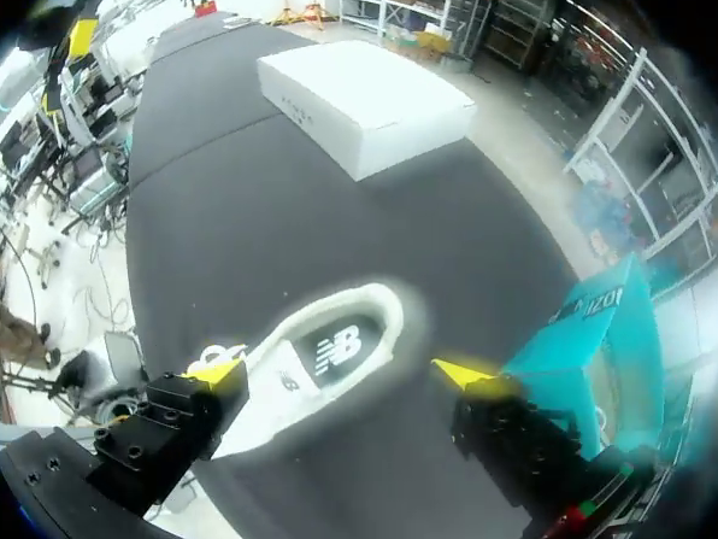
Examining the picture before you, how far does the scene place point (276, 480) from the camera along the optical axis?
0.696 feet

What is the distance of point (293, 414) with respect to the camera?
171 millimetres

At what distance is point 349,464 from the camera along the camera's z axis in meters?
0.233

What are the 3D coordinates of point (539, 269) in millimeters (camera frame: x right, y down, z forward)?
(314, -1, 361)

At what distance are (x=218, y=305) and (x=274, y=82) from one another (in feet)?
1.449

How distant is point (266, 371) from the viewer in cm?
18.0

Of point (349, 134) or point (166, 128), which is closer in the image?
point (349, 134)

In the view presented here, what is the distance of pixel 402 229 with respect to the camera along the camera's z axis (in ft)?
1.164

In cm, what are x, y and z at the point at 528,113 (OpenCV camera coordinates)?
(217.4, -193.9, 222.2)

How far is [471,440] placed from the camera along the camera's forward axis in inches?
2.60

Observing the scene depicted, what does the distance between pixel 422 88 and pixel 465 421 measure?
1.601 feet

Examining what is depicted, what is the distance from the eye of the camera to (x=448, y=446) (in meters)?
0.250

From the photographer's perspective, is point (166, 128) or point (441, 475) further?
point (166, 128)

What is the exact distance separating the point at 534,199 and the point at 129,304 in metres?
2.765

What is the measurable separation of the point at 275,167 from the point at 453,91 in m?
0.372

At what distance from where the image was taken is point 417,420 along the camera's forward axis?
26.1 centimetres

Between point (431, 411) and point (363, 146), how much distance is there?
351 mm

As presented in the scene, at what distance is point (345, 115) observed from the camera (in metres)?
0.302

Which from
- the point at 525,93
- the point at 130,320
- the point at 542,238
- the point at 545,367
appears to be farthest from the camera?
the point at 525,93

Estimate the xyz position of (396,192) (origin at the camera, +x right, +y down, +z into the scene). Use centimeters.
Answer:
(6.0, -11.9, 38.0)

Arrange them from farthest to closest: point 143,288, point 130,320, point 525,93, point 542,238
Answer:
point 525,93 > point 130,320 > point 542,238 > point 143,288

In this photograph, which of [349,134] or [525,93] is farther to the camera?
[525,93]

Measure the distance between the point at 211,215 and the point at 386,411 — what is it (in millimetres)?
364
